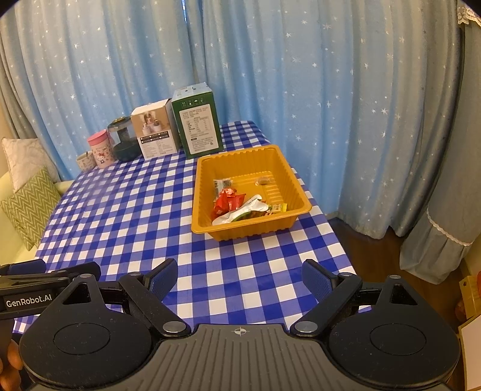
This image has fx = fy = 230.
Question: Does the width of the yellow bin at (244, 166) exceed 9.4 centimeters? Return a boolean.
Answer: True

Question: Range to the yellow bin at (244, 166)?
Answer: The depth is 0.584 meters.

